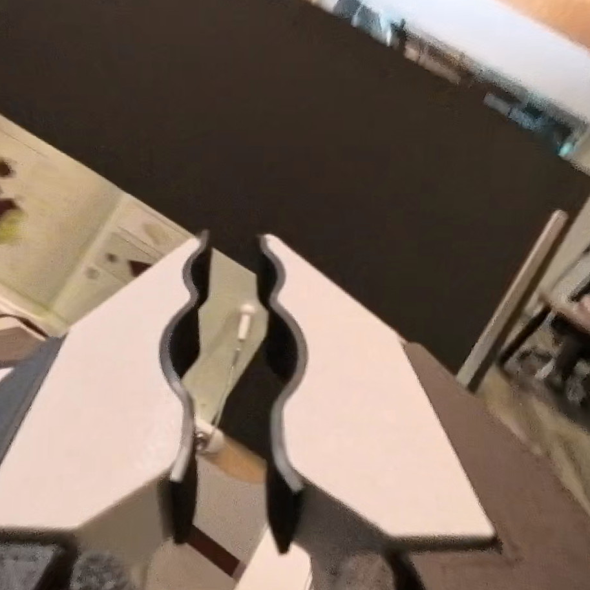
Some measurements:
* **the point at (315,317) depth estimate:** 10.2 cm
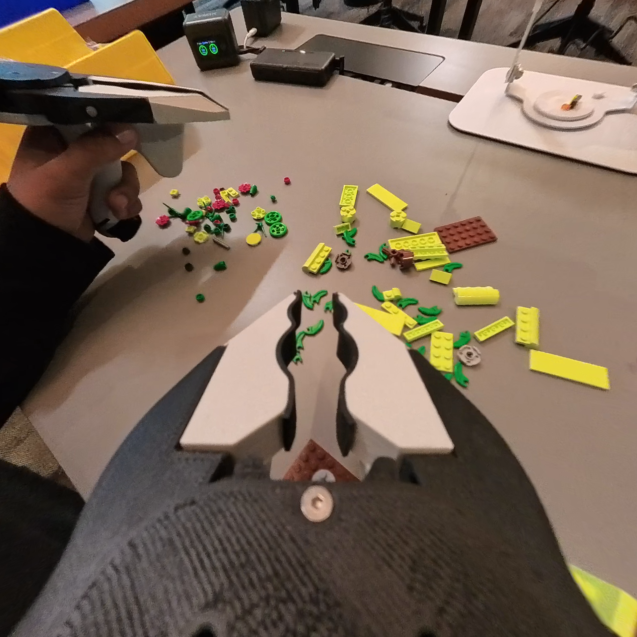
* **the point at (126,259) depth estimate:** 28.9 cm
